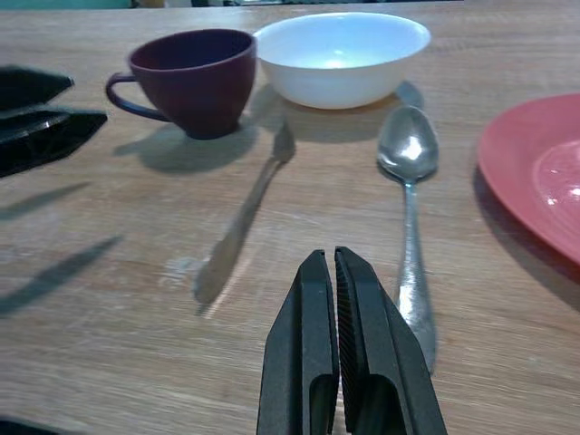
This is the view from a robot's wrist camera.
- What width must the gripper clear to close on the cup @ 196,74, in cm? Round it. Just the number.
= 10
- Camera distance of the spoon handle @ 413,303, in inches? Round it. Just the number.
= 7
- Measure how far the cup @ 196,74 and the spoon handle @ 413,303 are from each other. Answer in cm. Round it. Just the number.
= 20
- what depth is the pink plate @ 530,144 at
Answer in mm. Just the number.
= 234
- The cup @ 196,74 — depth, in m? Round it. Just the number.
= 0.25
